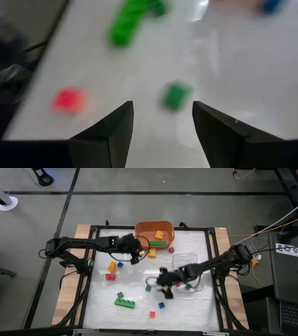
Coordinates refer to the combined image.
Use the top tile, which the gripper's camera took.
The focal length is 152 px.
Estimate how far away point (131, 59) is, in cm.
27.4
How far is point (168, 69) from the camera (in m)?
0.260
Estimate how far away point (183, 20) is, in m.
0.301
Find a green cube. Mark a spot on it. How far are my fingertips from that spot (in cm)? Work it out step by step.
Where the fingertips would meet: pixel (163, 110), depth ~ 10.9 cm
Green cube: pixel (176, 95), depth ~ 20.6 cm
Forward = object depth - fingertip depth = 20.6 - 10.9 = 9.7 cm
Right of the fingertips ~ 2.7 cm
Down from the fingertips ~ -0.3 cm
Distance = sqrt(forward**2 + right**2 + down**2) = sqrt(9.7**2 + 2.7**2 + (-0.3)**2) = 10.1 cm
